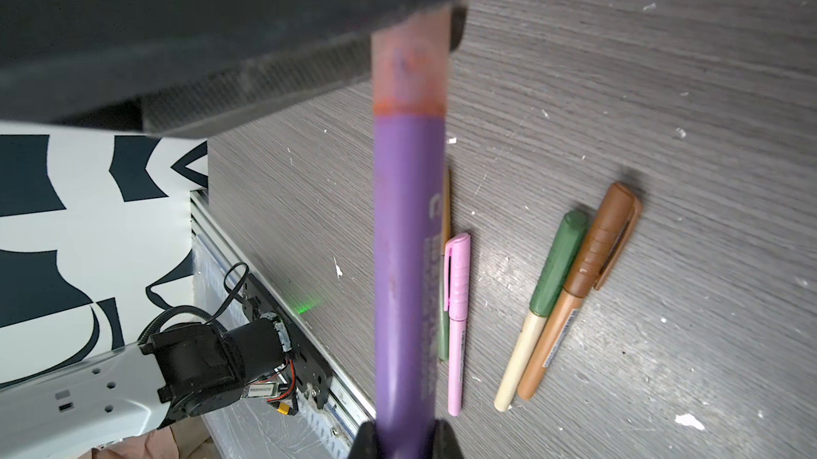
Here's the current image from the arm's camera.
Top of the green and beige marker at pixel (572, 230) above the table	17 millimeters
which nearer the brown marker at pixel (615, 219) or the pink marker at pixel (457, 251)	the brown marker
